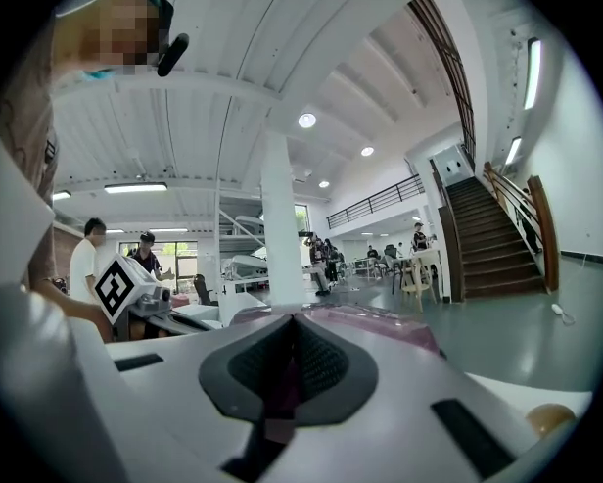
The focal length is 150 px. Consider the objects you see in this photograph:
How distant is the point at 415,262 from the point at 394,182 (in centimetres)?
538.3

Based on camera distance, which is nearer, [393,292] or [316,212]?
[393,292]

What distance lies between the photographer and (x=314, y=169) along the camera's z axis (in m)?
7.290

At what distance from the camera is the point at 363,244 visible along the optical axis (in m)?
7.998

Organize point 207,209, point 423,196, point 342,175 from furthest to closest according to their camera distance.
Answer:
point 342,175, point 423,196, point 207,209

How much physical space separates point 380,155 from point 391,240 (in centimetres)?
434.0

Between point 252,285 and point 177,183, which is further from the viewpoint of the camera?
point 252,285

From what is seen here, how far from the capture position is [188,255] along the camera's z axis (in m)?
5.240

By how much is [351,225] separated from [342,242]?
61.43 inches

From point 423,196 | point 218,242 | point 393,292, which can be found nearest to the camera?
point 218,242

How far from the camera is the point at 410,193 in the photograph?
5301 mm

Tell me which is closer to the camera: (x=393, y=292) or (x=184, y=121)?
(x=184, y=121)

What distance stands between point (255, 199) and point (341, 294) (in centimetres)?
304.1

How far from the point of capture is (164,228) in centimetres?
368.3

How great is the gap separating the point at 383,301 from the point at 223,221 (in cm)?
303.2

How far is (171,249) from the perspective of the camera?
4.923 metres

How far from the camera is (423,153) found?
476.9 centimetres

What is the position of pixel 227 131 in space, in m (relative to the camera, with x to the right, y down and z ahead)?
(-0.984, -1.484, 1.591)

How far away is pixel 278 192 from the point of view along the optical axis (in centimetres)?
138.0

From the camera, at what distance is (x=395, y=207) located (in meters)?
5.547

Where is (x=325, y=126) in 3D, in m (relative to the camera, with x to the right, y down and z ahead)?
(0.997, -4.623, 5.075)

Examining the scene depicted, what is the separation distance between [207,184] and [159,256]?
4.752 metres

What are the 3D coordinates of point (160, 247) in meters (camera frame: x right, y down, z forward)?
(-5.786, 0.237, 4.624)
